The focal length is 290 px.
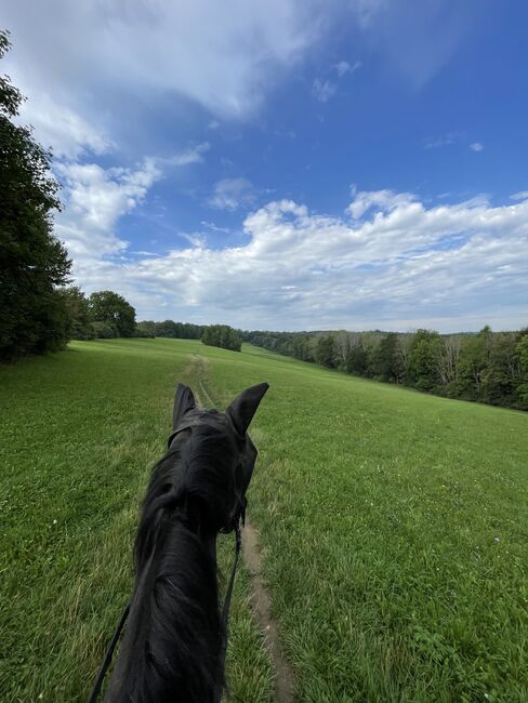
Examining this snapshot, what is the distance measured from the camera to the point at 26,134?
1123 centimetres

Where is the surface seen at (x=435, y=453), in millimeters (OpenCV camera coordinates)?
(5765, 3437, 9867)

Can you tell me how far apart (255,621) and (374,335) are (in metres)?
73.7

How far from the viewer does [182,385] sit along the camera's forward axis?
2.17 m

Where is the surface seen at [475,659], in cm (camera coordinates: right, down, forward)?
(181, 264, 252)

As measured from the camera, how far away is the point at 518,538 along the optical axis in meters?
4.97

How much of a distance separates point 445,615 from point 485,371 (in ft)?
170

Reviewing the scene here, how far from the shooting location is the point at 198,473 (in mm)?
1293

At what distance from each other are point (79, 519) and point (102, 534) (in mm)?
696

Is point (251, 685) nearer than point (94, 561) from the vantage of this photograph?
Yes

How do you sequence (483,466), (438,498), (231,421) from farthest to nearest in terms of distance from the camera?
(483,466)
(438,498)
(231,421)

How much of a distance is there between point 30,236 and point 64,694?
1534 centimetres

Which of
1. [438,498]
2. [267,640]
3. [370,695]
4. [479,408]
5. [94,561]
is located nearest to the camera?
[370,695]

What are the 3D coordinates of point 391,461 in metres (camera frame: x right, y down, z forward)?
(3.59, 3.10, 8.29)

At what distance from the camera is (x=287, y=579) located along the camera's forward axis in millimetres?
3250

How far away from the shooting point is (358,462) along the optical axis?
25.6 feet

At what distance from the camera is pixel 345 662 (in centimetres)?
238

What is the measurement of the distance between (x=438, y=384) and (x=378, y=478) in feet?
179

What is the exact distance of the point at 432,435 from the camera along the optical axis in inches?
496

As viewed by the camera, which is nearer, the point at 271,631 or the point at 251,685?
the point at 251,685

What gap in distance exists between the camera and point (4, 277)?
13.2m

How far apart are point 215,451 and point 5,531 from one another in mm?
4385
